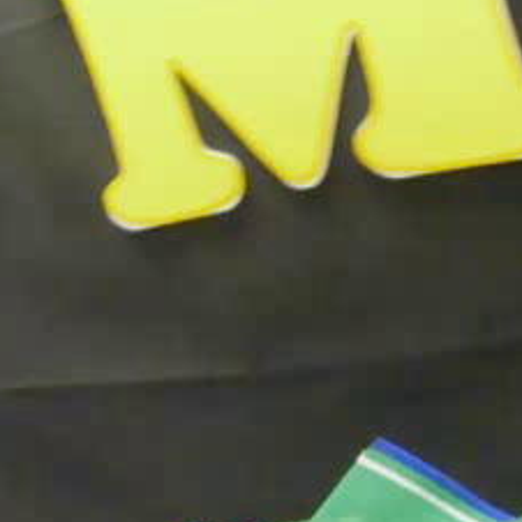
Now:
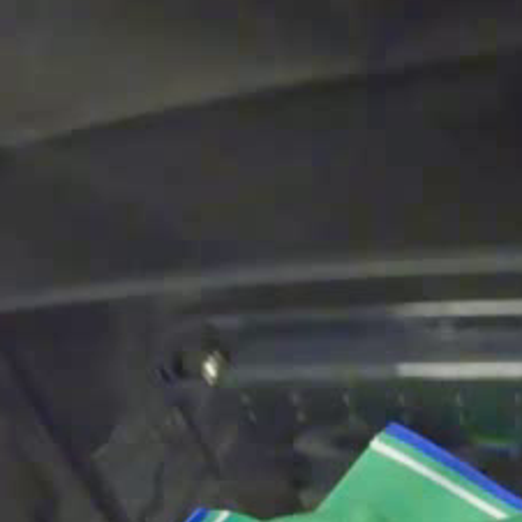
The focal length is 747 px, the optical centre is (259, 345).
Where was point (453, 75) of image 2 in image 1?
[315, 375]
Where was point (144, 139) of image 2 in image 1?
[81, 401]
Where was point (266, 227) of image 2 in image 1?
[172, 473]
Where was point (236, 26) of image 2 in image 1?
[150, 329]
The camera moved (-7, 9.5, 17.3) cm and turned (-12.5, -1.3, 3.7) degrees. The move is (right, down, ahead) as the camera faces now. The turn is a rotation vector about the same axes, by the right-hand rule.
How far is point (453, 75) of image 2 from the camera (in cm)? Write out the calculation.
Same point in image 1: (315, 375)
Lens distortion: too large to triangulate
Estimated depth ~ 45.8 cm
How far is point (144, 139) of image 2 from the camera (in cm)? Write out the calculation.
Same point in image 1: (81, 401)
Lens distortion: too large to triangulate
Estimated depth ~ 53.8 cm
